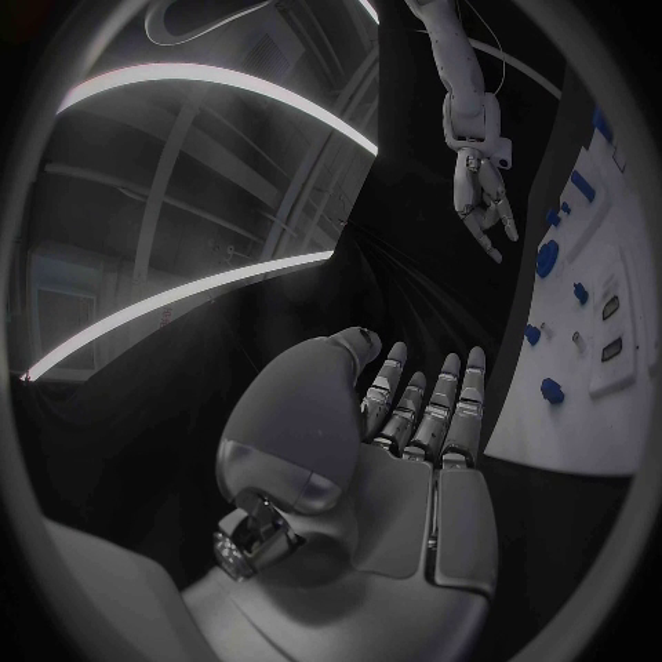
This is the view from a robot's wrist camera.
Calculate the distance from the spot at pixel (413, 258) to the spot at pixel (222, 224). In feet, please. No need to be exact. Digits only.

7

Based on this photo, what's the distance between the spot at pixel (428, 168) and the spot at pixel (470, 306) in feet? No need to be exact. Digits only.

3

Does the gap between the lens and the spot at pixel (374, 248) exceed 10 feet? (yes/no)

no

